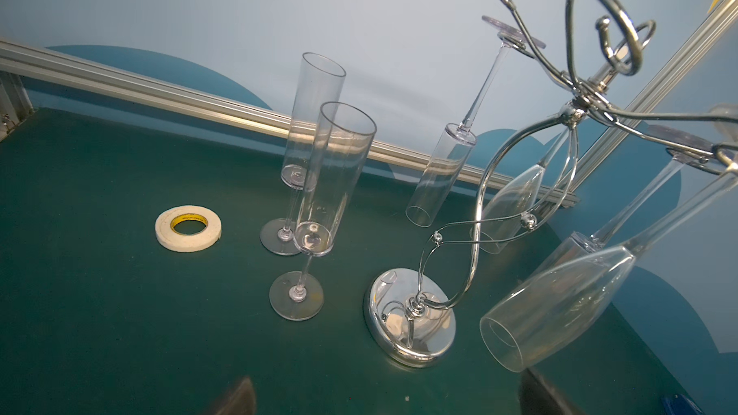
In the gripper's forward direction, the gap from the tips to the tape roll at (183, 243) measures 24.0 centimetres.
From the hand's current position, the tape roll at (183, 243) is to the left.
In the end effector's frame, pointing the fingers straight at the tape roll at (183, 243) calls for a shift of 24.7 centimetres left and 7.9 centimetres down.
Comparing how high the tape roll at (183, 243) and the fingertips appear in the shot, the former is higher.
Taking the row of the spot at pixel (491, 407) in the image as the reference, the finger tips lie above it.
